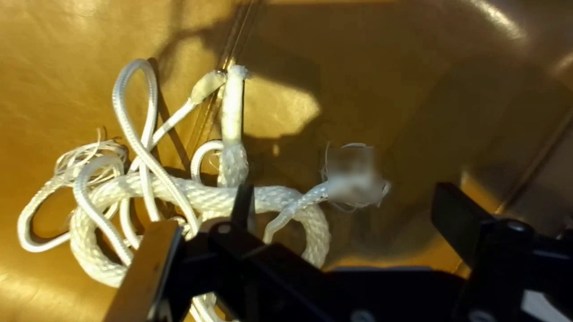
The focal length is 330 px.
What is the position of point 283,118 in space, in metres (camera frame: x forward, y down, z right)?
(0.235, -0.030, -0.002)

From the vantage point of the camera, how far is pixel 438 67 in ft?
0.72

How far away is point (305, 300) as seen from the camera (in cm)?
7.6

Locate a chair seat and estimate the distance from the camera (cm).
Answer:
(66, 80), 23.6 cm

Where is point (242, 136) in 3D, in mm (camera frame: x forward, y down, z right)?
(239, -18, -31)

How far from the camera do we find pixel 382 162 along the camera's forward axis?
0.24 metres

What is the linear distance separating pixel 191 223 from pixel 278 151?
0.261 ft

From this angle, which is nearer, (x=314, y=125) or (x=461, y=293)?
(x=461, y=293)

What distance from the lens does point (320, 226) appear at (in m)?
0.22

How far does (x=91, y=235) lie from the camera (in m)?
0.25

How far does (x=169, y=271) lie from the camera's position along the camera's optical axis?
94 millimetres

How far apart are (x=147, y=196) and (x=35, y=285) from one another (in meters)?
0.14

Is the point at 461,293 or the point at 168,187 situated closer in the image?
the point at 461,293

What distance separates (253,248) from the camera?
0.326ft

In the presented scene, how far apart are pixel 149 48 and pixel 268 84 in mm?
86

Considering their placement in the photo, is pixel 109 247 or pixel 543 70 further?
pixel 109 247

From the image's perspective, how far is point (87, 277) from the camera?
267mm

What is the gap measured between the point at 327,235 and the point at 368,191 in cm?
4.4
